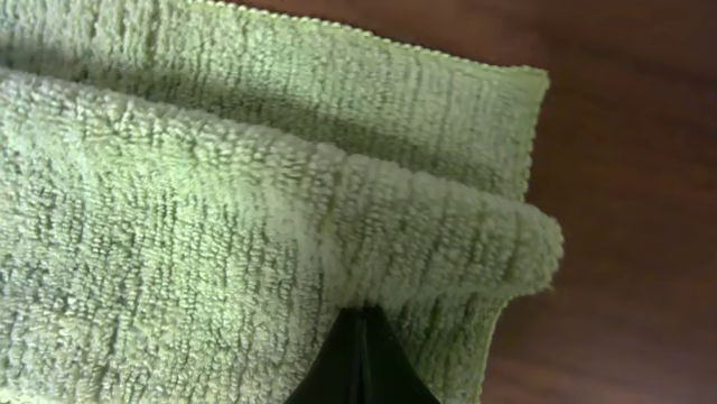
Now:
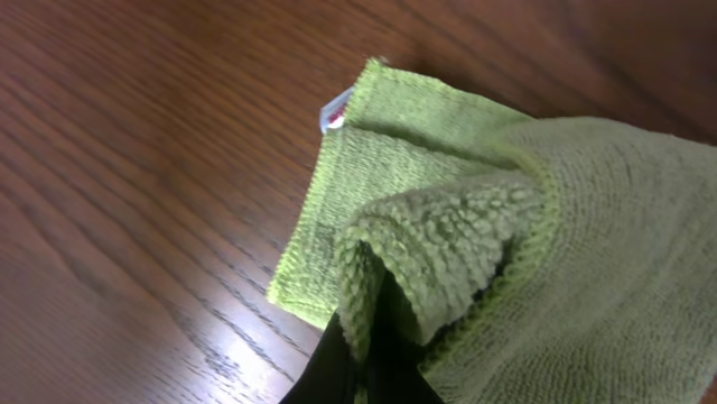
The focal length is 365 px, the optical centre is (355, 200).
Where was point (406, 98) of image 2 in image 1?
out of view
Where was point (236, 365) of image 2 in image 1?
out of view
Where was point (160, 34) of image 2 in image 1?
out of view
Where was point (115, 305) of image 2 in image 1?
out of view
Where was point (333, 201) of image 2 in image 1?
out of view
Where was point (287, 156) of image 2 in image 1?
out of view
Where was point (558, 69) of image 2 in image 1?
out of view
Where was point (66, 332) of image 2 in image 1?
out of view
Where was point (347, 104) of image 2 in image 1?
out of view
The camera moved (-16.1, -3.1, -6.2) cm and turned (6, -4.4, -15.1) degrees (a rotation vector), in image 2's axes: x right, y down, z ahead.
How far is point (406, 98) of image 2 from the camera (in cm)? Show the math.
In image 1: out of view, so can't triangulate
Estimated depth ≈ 16.5 cm
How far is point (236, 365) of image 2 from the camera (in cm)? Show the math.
In image 1: out of view, so can't triangulate
Estimated depth ≈ 18.3 cm
